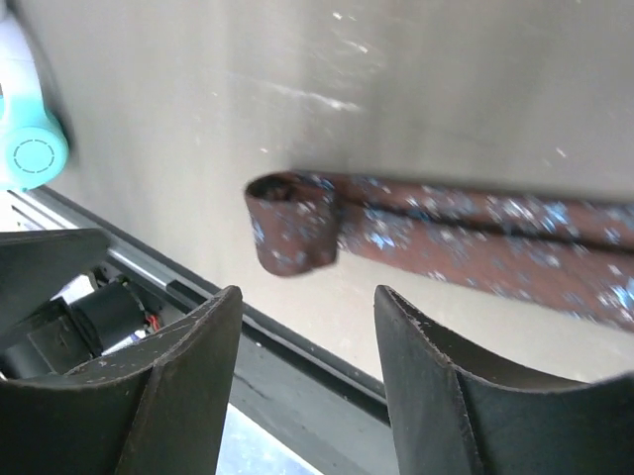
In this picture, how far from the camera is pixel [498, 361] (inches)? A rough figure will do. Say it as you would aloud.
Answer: Three inches.
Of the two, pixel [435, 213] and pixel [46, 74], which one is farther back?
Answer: Pixel [46, 74].
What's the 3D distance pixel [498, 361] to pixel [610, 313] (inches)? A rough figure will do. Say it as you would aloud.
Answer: Five inches.
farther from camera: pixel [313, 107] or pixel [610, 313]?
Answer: Pixel [313, 107].
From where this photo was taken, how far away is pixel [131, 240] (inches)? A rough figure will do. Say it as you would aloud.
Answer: Sixteen inches.
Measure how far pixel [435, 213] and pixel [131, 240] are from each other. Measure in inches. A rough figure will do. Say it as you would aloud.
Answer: Thirteen inches.
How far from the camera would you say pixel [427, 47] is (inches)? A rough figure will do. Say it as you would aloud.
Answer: Seven inches.
